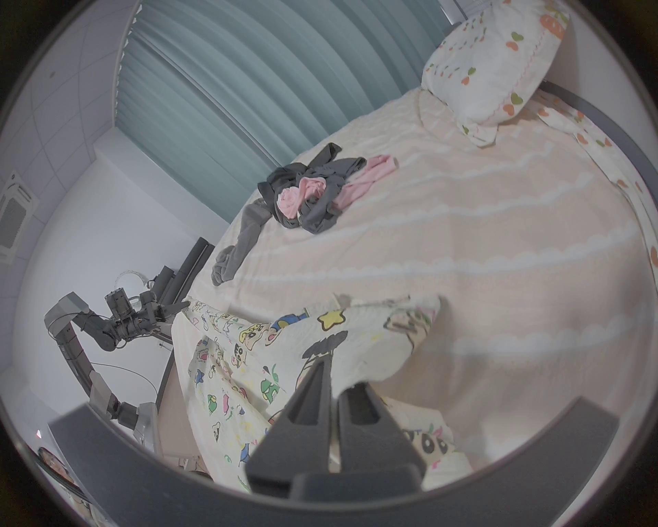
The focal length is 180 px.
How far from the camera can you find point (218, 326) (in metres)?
0.238

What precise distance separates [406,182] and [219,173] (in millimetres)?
2220

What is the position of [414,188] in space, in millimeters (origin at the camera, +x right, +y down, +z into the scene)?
(130, -113, 241)

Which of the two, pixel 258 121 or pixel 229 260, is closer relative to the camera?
pixel 229 260

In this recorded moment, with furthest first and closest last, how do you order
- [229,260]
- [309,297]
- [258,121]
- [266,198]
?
1. [258,121]
2. [229,260]
3. [266,198]
4. [309,297]

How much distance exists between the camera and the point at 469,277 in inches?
5.36

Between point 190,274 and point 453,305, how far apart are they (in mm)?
2883

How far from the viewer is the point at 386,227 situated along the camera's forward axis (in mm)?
237

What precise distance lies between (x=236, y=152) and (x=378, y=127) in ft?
5.098

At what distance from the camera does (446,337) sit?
124 millimetres

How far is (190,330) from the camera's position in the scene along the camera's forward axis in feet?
1.953

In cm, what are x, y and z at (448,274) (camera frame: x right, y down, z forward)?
(11.5, 1.1, 15.1)

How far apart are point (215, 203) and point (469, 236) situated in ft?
9.347

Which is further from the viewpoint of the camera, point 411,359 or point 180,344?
point 180,344

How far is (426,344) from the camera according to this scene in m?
0.132

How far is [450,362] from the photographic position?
11.1 cm

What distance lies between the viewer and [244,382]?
0.793 ft

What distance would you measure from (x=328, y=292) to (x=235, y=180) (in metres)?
2.119

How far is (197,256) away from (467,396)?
9.684ft

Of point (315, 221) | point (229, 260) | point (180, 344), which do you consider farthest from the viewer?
point (180, 344)

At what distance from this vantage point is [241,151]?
1.427 m

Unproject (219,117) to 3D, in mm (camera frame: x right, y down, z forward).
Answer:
(-964, -1294, 1129)

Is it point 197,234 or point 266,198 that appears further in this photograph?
point 197,234
